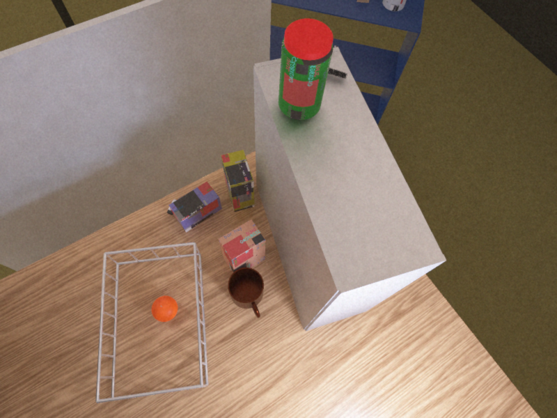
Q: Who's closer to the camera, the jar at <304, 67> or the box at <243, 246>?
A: Going with the jar.
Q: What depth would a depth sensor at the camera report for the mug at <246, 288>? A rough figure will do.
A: Close to 99 centimeters.
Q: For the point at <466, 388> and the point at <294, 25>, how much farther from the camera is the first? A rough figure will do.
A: The point at <466, 388> is farther by 38 centimeters.
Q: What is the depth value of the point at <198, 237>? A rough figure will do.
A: Close to 105 centimeters.
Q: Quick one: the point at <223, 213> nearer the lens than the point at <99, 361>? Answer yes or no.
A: No.
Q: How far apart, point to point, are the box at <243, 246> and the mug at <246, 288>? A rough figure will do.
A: Best guess: 17 centimeters.
